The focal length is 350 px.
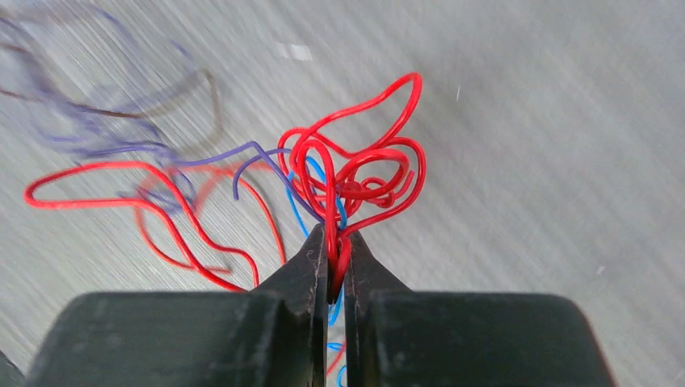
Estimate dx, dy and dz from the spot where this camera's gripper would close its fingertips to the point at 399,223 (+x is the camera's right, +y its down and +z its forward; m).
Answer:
(0.042, 0.004, 0.100)

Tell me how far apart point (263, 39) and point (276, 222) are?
0.425ft

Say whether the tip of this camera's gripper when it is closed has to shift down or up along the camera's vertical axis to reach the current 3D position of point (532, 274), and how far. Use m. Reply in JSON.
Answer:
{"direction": "down", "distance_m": 0.039}

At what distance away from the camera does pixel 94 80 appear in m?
0.259

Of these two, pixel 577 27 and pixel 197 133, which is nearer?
pixel 577 27

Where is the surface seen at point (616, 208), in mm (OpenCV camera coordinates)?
(181, 9, 229)

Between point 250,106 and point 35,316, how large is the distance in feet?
0.883

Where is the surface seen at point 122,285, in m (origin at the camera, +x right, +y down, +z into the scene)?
(-0.183, 0.075, 0.286)

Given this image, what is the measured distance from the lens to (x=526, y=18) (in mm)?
218

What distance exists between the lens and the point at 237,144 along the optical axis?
0.833 feet

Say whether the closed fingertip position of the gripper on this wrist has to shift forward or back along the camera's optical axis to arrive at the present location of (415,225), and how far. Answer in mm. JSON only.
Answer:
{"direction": "forward", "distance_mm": 98}

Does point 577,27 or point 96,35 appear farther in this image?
point 96,35

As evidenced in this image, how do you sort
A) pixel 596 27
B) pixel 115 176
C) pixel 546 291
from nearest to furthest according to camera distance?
pixel 596 27, pixel 546 291, pixel 115 176

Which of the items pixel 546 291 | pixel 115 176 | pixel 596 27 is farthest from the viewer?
pixel 115 176

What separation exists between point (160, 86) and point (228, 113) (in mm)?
55

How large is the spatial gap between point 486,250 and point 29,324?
1.274 feet

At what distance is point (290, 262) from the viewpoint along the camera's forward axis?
10.2 cm

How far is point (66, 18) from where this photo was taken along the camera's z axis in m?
0.254

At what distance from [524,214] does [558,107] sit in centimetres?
7.3

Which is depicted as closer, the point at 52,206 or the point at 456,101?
the point at 456,101

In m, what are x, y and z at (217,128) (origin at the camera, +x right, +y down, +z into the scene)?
(-0.092, -0.048, 0.254)

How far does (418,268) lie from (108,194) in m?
0.246

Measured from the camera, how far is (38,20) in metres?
0.257

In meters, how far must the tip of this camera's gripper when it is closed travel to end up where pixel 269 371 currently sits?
0.112

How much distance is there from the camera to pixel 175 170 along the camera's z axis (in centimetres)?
26.3

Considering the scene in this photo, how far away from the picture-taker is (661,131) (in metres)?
0.219

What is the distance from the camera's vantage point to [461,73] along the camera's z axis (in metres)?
0.228
